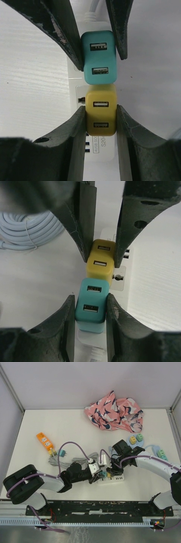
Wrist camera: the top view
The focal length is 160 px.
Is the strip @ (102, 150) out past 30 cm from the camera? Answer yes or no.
no

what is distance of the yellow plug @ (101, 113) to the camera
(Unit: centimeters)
13.2 cm

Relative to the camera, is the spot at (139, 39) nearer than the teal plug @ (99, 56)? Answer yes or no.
no

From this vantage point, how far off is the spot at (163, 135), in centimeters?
21.2 cm

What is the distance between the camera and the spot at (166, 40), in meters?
0.183 m

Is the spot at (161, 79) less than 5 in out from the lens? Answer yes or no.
no

